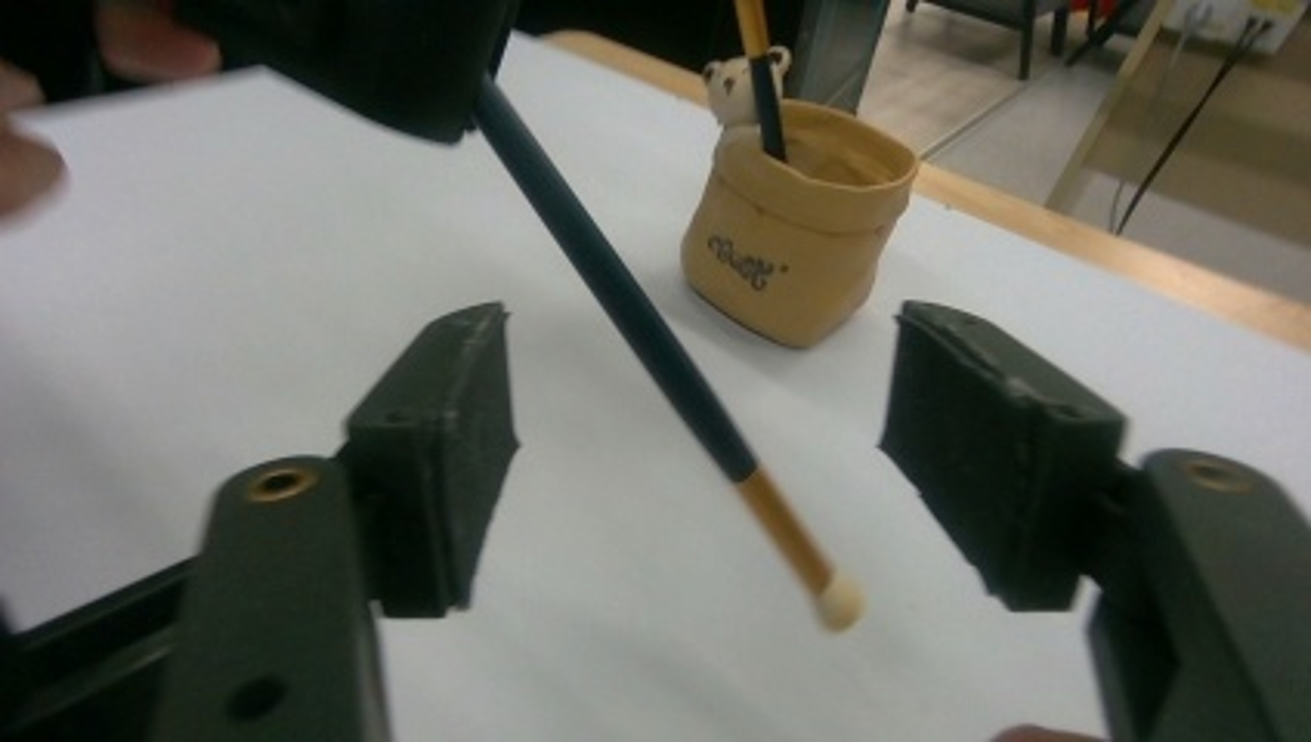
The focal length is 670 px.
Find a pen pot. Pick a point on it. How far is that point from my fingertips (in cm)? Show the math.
Where the fingertips would meet: pixel (708, 409), depth ≈ 11.2 cm
Pen pot: pixel (793, 221), depth ≈ 24.8 cm
Forward = object depth - fingertip depth = 24.8 - 11.2 = 13.6 cm
Right of the fingertips ≈ 4.2 cm
Down from the fingertips ≈ -6.2 cm
Distance = √(forward² + right² + down²) = √(13.6² + 4.2² + (-6.2)²) = 15.5 cm
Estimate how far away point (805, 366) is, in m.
0.280
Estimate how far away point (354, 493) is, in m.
0.074
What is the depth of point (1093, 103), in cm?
274.5
